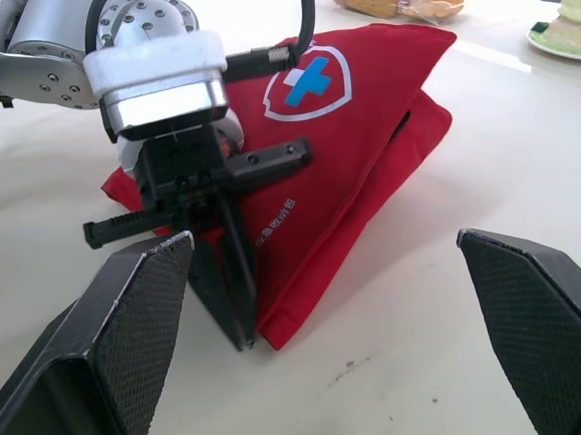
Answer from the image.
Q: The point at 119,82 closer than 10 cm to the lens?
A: No.
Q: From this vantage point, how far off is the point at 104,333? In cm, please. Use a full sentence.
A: From the viewpoint of this photo, the point at 104,333 is 5.9 cm away.
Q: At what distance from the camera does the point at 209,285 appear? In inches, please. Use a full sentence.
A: Seen from the camera, the point at 209,285 lies at a depth of 7.3 in.
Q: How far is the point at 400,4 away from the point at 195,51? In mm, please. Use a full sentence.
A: Between the point at 400,4 and the point at 195,51, the distance is 513 mm.
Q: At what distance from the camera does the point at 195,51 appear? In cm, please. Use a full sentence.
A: The distance from the camera to the point at 195,51 is 15.3 cm.
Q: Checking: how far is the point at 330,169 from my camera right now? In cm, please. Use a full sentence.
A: The camera is separated from the point at 330,169 by 21.2 cm.
